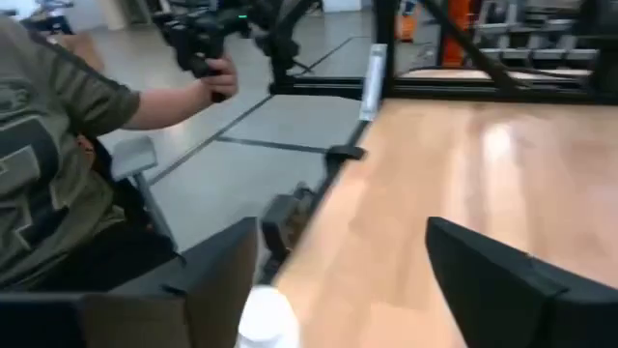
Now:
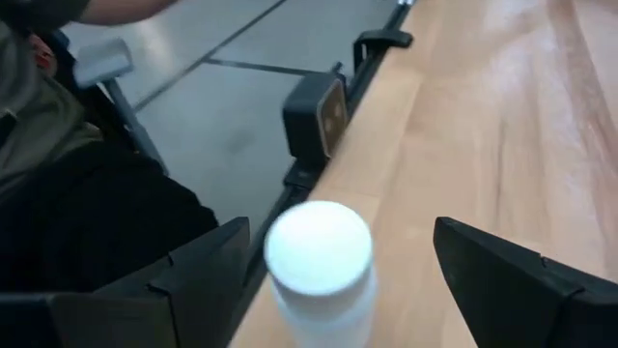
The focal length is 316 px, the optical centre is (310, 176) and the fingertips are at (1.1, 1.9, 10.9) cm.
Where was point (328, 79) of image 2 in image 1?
[290, 200]
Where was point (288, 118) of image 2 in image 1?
[264, 226]
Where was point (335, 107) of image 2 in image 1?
[295, 218]
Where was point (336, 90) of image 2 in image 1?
[295, 207]
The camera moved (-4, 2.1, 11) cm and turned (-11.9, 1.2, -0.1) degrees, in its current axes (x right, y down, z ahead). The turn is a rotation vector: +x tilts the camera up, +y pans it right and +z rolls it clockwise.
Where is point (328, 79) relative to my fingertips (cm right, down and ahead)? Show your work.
In image 1: (290, 200)
Lens distortion: small
Without the rotation = (290, 200) rotated by (11.9, -1.2, 0.1) degrees = (283, 134)
Disparity in y = 134 - 79 = 55 px
Pixels from centre = 134 - 176 = -42 px
Depth = (focal length · move down - pixels from centre · move ahead) / disparity = (316 · 2.1 - (-42) · 11) / 55 = (663.6 - (-462)) / 55 = 1125.6 / 55 = 20.5 cm
Right of the camera = (x - centre x) · depth / focal length = (328 - 310) · 20.5 / 316 = 1.2 cm
Down from the camera = (y - centre y) · depth / focal length = (79 - 176) · 20.5 / 316 = -6.3 cm
From the fingertips = (right, down, depth) - fingertips = (1.2, -6.3, 20.5) - (1.1, 1.9, 10.9) = (0.1, -8.2, 9.6) cm
Would closing now pinch that exact spot? no
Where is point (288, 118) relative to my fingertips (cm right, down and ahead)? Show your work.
In image 1: (264, 226)
Lens distortion: small
Without the rotation = (264, 226) rotated by (11.9, -1.2, 0.1) degrees = (258, 160)
Disparity in y = 160 - 118 = 42 px
Pixels from centre = 160 - 176 = -16 px
Depth = (focal length · move down - pixels from centre · move ahead) / disparity = (316 · 2.1 - (-16) · 11) / 42 = (663.6 - (-176)) / 42 = 839.6 / 42 = 20.0 cm
Right of the camera = (x - centre x) · depth / focal length = (288 - 310) · 20.0 / 316 = -1.4 cm
Down from the camera = (y - centre y) · depth / focal length = (118 - 176) · 20.0 / 316 = -3.7 cm
From the fingertips = (right, down, depth) - fingertips = (-1.4, -3.7, 20.0) - (1.1, 1.9, 10.9) = (-2.5, -5.6, 9.1) cm
Would closing now pinch that exact spot? no
